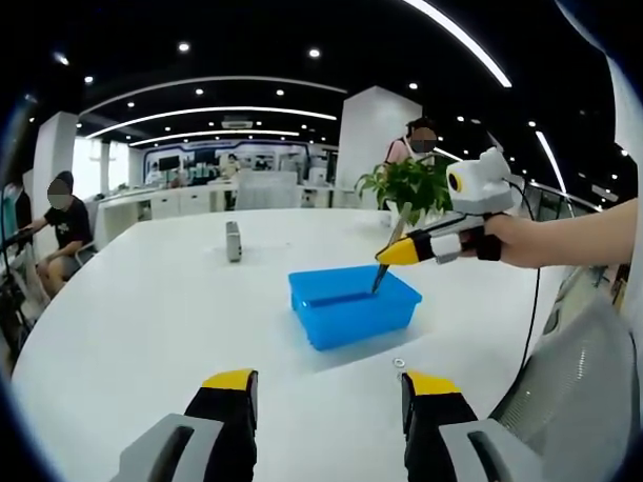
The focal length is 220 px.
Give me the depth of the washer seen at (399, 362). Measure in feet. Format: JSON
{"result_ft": 0.8}
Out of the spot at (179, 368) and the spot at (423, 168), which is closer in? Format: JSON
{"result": "spot at (179, 368)"}
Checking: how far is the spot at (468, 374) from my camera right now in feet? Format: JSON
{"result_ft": 0.7}
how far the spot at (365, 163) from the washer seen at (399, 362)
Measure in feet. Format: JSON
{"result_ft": 10.3}
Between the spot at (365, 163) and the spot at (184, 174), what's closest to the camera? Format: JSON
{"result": "spot at (365, 163)"}
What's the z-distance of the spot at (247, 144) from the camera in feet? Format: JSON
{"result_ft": 15.3}
